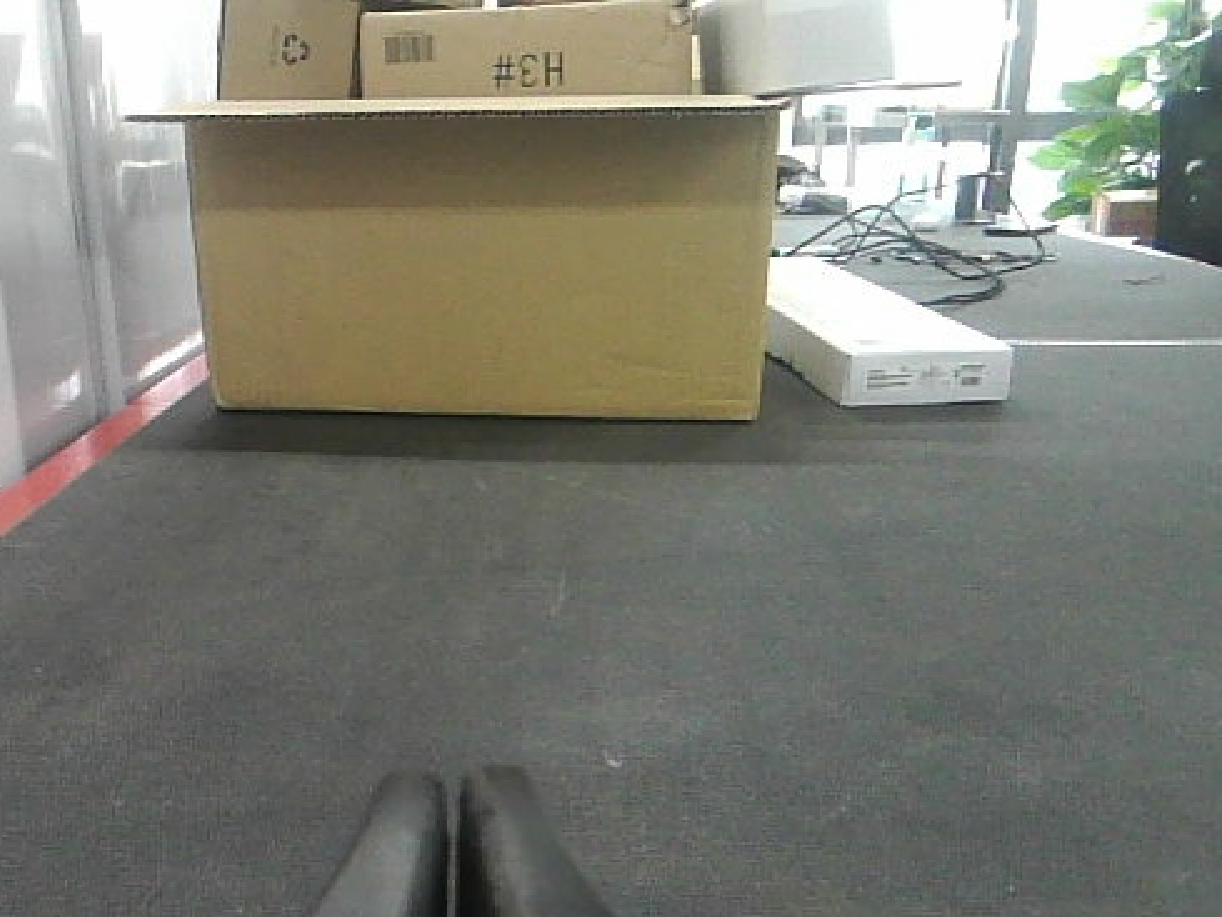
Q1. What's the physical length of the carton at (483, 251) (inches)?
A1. 17.4 inches

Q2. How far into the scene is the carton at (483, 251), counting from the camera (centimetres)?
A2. 94.8 centimetres

